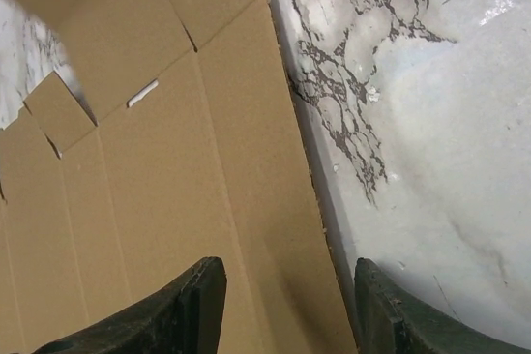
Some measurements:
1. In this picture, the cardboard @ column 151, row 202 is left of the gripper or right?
left
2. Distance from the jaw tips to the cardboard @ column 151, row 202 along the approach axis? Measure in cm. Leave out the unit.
6.6
